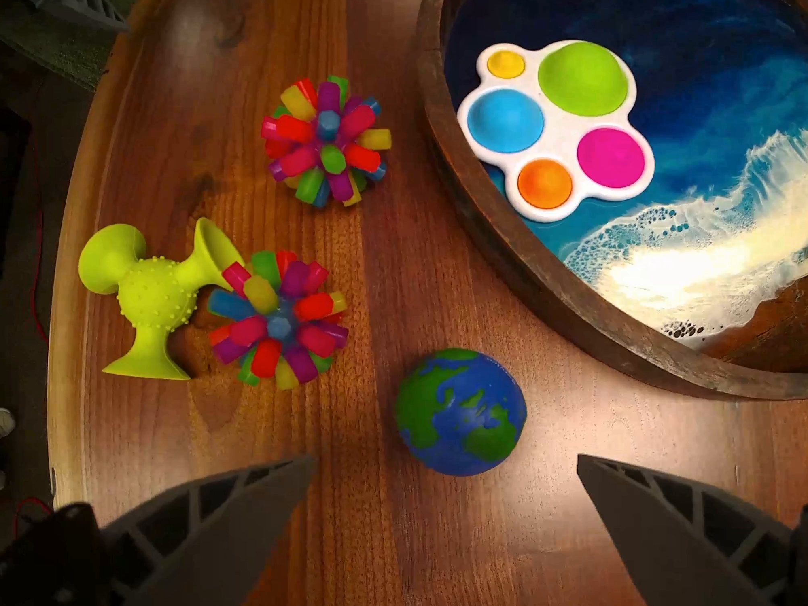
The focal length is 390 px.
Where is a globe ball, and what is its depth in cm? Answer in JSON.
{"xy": [461, 410], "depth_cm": 17.2}
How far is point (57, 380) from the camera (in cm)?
24.8
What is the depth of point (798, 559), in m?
0.05
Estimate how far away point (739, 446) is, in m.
0.23
